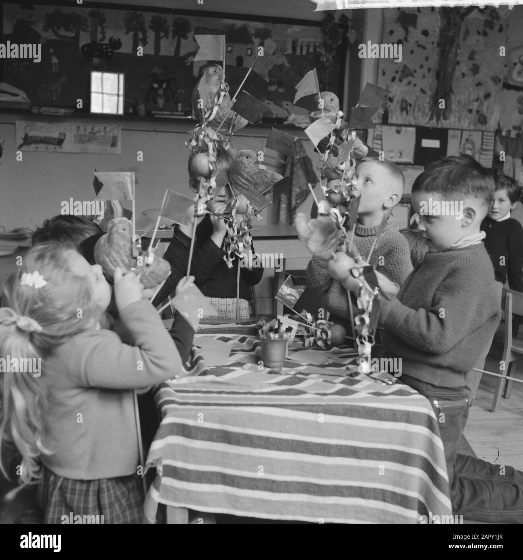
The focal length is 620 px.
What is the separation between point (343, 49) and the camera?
4930 millimetres

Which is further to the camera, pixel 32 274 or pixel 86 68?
pixel 86 68

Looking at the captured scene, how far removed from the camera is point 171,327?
4.93ft

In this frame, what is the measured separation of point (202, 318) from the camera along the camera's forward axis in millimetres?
1946

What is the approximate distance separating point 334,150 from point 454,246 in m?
0.37

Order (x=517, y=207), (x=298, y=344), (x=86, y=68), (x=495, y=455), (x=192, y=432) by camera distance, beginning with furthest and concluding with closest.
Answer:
(x=517, y=207) > (x=86, y=68) > (x=495, y=455) > (x=298, y=344) > (x=192, y=432)

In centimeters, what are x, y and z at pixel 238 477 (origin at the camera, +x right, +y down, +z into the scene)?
(-5, 38, 122)

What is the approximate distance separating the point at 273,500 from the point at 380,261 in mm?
807

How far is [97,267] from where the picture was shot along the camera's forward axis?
4.19ft

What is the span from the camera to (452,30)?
16.3 feet

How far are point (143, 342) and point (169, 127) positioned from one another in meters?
3.70

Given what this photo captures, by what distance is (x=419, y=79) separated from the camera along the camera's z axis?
4934 millimetres

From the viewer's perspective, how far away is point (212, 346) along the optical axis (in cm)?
155

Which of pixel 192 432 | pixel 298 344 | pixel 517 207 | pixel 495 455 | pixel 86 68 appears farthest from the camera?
pixel 517 207

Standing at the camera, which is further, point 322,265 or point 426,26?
point 426,26

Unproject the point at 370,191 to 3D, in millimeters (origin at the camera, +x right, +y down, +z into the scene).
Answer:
(302, -247, 1736)

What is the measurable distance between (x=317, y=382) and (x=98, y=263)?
53 cm

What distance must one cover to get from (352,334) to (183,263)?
0.68m

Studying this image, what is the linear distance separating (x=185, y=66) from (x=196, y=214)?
3.34 metres

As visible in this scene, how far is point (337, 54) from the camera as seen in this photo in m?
4.91

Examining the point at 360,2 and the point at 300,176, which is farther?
the point at 300,176

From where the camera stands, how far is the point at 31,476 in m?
1.30

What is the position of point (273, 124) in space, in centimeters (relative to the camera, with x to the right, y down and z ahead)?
(9, -119, 478)
